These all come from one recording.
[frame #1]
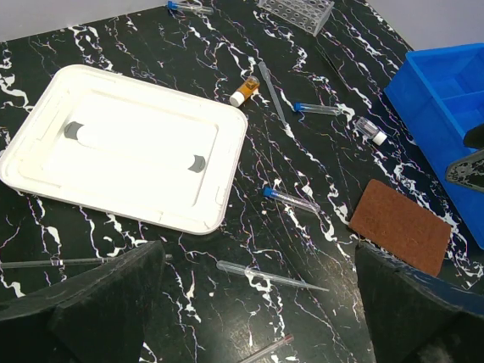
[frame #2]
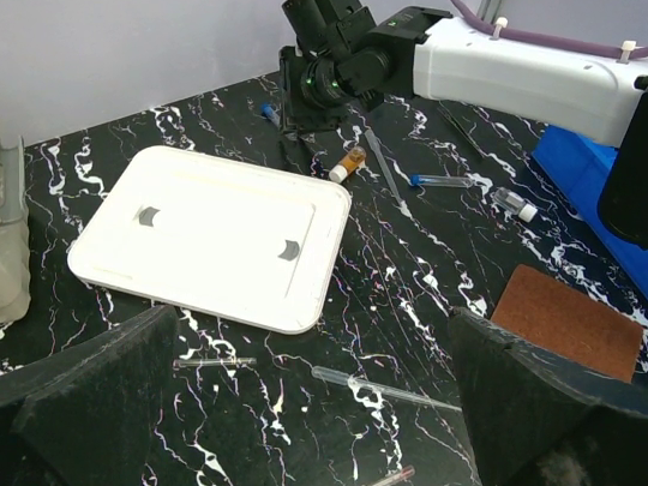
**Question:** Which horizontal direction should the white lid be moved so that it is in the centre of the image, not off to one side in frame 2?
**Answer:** right

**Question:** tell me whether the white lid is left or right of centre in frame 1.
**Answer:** left

